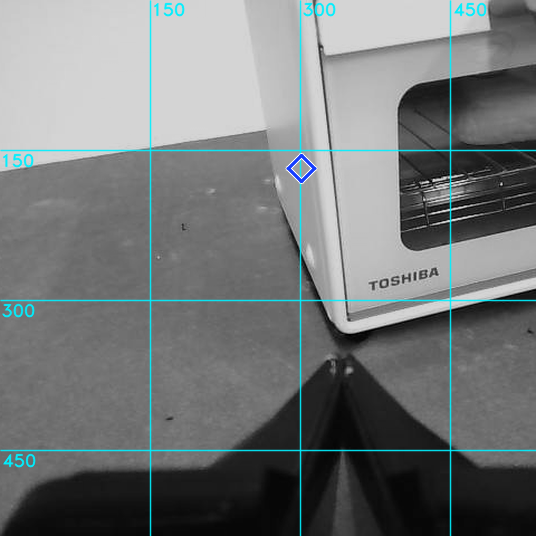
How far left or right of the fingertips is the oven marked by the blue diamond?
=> Maybe 2.3 cm left.
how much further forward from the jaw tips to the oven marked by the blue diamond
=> 16.8 cm more.
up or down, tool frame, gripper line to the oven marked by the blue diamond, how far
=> Approximately 2.7 cm up.
